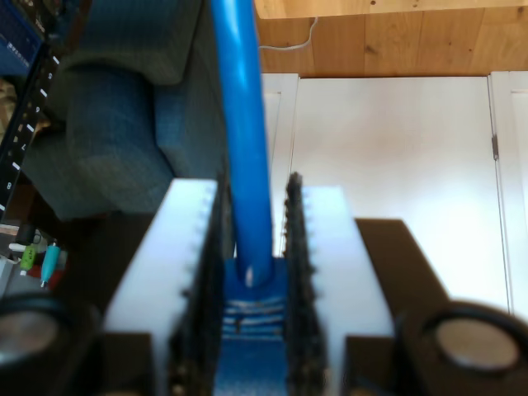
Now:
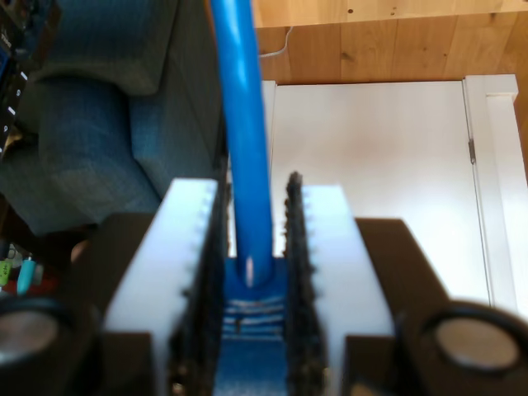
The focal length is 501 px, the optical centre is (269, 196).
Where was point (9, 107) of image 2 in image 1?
[41, 89]
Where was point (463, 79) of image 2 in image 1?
[488, 75]
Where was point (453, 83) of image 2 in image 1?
[478, 79]
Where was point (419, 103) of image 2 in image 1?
[443, 98]
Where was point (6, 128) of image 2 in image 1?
[38, 109]
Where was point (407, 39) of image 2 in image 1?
[433, 33]
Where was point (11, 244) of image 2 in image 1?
[37, 230]
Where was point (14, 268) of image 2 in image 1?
[39, 253]
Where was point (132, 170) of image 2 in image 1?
[155, 157]
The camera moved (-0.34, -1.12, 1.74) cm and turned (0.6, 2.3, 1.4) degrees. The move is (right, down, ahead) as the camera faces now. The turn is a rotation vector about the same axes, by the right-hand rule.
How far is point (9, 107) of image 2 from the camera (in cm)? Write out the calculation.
Match in image 1: (41, 89)
Lens distortion: small
With the camera's turn undone = (41, 89) rotated by (-0.6, -2.3, -1.4) degrees = (14, 98)
Disparity in y = 98 - 107 = -9 px, too small to triangulate
Depth: about 52.1 cm
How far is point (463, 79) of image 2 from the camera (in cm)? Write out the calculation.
Match in image 1: (488, 75)
Lens distortion: small
With the camera's turn undone = (488, 75) rotated by (-0.6, -2.3, -1.4) degrees = (461, 77)
Disparity in x = 461 - 463 = -2 px, too small to triangulate
Depth: about 229.8 cm
